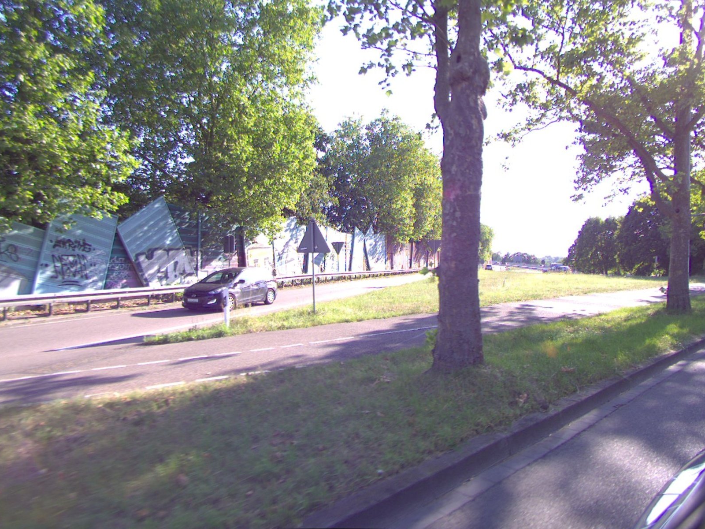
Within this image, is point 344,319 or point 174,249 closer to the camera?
point 344,319

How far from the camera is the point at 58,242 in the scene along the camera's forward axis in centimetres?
1482

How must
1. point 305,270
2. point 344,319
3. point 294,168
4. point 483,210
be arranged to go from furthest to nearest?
point 305,270 > point 294,168 > point 344,319 > point 483,210

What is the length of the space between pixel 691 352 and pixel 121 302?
17.4 metres

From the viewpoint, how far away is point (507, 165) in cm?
1680

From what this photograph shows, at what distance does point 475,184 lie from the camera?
15.3 ft

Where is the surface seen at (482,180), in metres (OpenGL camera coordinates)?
(1.37, 0.87, -4.70)

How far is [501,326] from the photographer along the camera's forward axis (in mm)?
11151

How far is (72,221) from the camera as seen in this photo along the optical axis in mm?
15275

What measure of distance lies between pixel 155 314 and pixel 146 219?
627cm

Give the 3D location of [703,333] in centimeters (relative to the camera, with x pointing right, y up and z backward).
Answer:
(682, -129, -882)

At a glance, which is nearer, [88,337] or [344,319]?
[88,337]

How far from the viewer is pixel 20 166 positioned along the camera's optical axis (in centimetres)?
1291

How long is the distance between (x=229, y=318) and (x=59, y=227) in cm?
813

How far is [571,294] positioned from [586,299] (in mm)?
1820

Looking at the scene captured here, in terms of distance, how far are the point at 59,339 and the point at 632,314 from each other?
47.0 ft

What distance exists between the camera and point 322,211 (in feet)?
123

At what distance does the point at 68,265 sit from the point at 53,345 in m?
7.95

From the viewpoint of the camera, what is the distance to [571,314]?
13780 mm

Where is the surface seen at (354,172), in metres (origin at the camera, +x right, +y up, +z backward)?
(0.19, 10.73, -52.78)

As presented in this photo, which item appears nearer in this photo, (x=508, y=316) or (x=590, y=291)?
(x=508, y=316)

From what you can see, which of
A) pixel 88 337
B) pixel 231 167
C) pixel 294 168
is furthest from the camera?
pixel 294 168

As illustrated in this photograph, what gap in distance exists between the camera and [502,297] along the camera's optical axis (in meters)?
18.1
